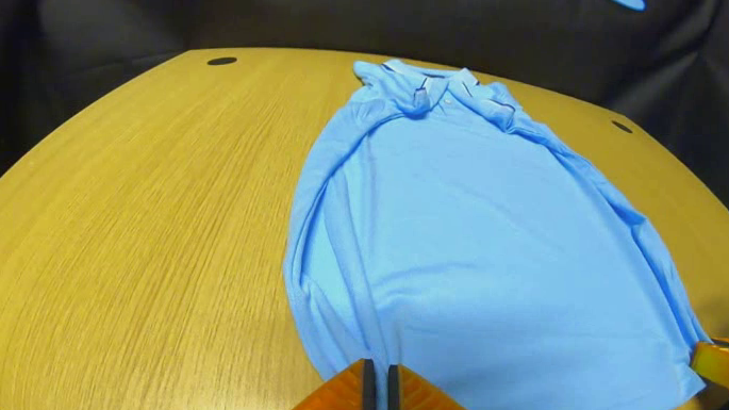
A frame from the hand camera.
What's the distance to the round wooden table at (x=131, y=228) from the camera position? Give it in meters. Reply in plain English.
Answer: The round wooden table at (x=131, y=228) has a depth from the camera of 0.189 m.
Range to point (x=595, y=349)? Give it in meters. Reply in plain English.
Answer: Along the camera's viewing axis, point (x=595, y=349) is 0.148 m out.
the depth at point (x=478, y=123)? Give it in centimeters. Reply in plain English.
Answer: The camera sees point (x=478, y=123) at a depth of 37.4 cm.
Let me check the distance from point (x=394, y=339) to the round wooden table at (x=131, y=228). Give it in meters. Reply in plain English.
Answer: The round wooden table at (x=131, y=228) lies at a distance from point (x=394, y=339) of about 0.185 m.
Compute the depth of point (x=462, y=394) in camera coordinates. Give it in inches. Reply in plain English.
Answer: Point (x=462, y=394) sits 5.1 in from the camera.
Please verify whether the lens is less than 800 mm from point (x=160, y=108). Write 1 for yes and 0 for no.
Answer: 1
